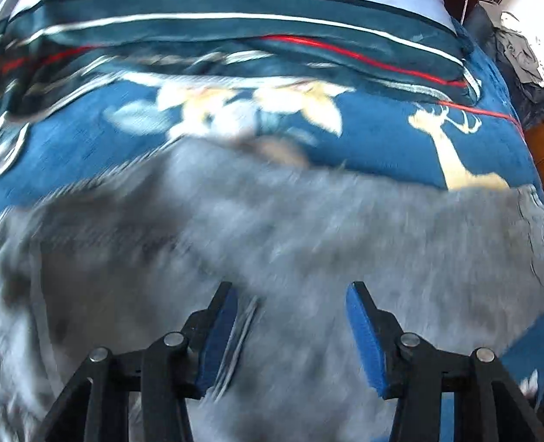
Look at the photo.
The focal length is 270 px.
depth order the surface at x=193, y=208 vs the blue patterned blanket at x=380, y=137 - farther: The blue patterned blanket at x=380, y=137
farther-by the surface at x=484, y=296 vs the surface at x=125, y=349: 5.9 centimeters
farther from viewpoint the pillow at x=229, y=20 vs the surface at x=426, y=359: The pillow at x=229, y=20
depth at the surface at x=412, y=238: 17.9 centimeters
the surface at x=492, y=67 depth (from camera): 32.4 centimeters
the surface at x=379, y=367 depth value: 6.7 centimeters
